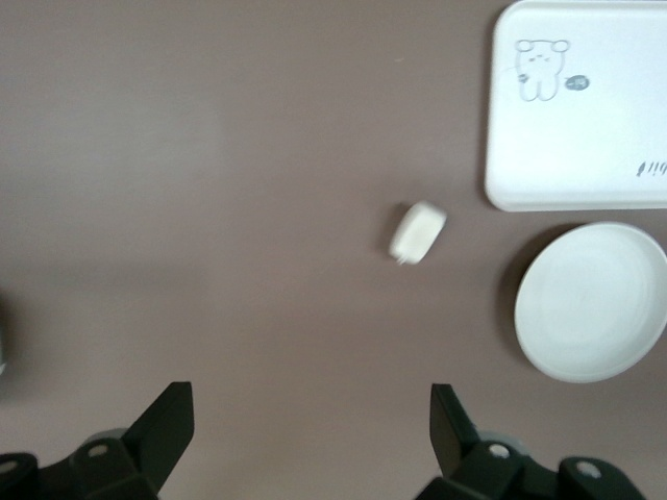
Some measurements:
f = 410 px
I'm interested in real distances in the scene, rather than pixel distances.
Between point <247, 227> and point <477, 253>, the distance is 10.8 inches.
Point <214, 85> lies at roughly 16.7 inches from the camera.
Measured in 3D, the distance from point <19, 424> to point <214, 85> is 18.3 inches.
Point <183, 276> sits 18.3 inches from the camera.
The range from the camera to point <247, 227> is 18.0 inches.
